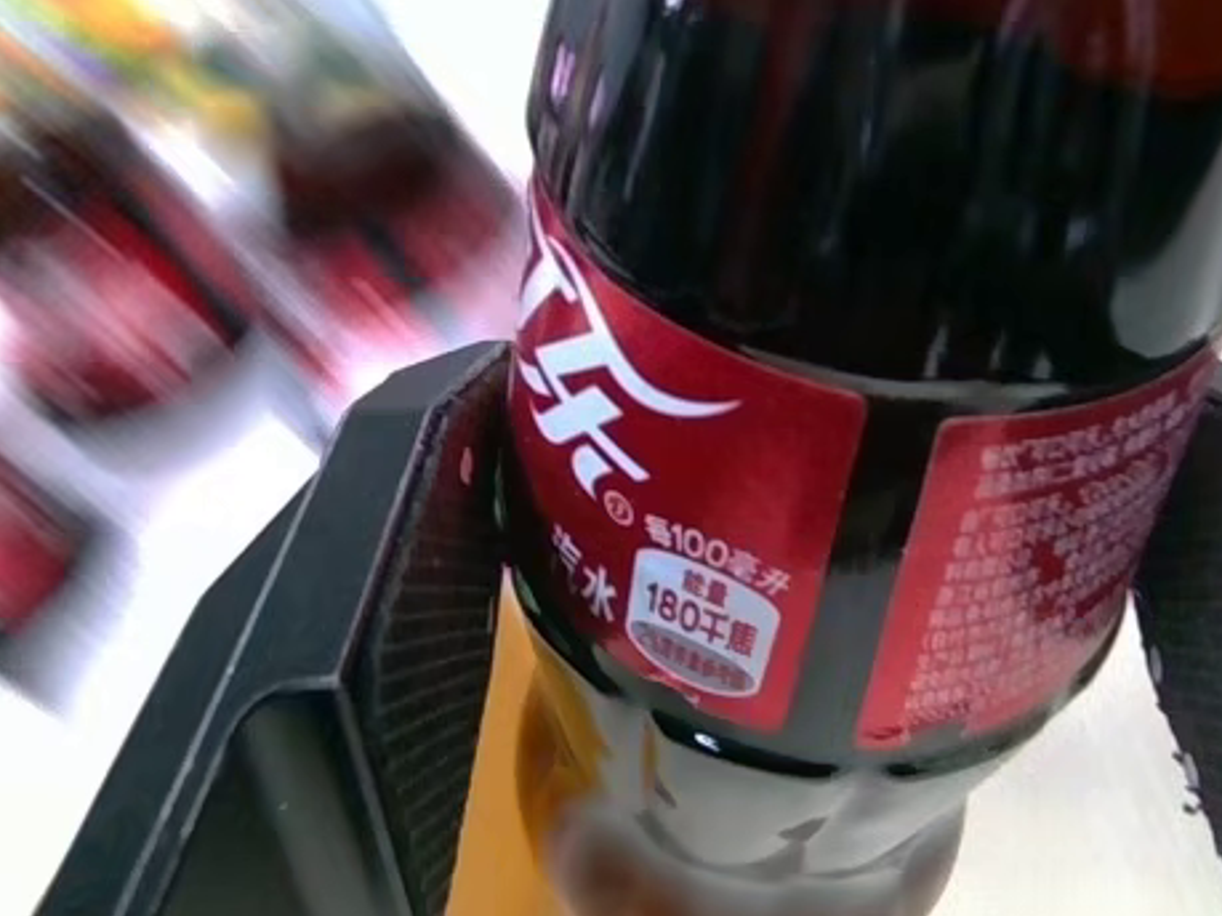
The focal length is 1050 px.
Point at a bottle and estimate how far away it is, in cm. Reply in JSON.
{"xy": [869, 504], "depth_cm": 5.9}
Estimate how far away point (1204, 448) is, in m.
0.076
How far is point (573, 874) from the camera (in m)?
0.094
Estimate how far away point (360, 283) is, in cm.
20.5
